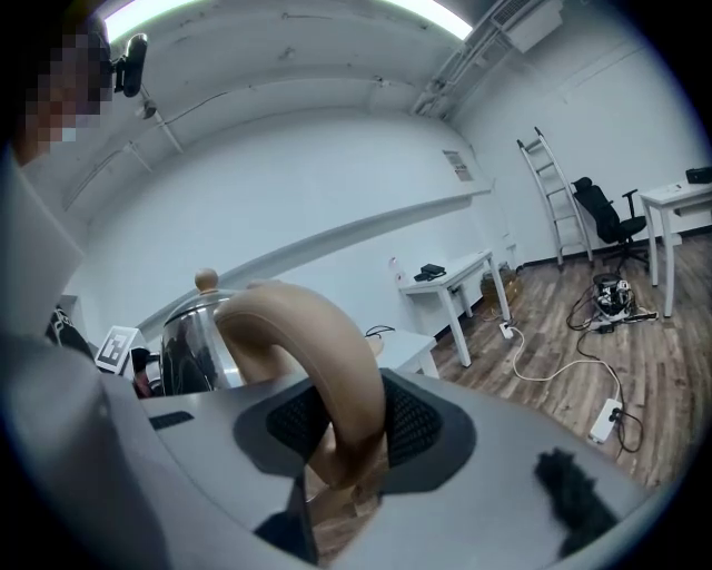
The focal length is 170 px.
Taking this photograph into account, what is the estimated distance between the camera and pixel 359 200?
4.781 feet

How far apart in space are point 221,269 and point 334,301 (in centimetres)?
93.8

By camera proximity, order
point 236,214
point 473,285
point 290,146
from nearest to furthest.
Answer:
point 236,214 < point 290,146 < point 473,285

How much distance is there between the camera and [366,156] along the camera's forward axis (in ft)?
5.067

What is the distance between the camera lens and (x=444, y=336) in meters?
1.711

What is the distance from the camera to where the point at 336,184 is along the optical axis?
140.9 cm

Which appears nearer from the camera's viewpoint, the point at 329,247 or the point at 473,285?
the point at 329,247

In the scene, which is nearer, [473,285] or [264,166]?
[264,166]

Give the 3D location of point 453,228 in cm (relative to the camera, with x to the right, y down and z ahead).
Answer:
(125.5, -70.6, 196.9)

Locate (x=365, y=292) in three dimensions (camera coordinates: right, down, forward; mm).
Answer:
(74, 87, 1524)

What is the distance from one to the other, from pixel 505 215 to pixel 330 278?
309.8 centimetres

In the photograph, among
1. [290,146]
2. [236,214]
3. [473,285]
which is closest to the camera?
[236,214]

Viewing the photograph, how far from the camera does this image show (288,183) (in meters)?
1.280

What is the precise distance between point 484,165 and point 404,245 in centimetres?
244.6

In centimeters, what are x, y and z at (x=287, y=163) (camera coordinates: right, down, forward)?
(-64.2, -110.2, 129.1)

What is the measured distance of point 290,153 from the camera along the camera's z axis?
1308mm

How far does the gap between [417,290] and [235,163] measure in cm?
202.1

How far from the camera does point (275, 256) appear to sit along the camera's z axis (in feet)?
4.300

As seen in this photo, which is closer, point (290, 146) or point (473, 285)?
point (290, 146)

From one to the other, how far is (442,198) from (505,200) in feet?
5.046

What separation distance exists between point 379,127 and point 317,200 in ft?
4.743

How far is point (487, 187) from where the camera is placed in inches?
87.00

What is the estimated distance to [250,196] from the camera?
117.5cm
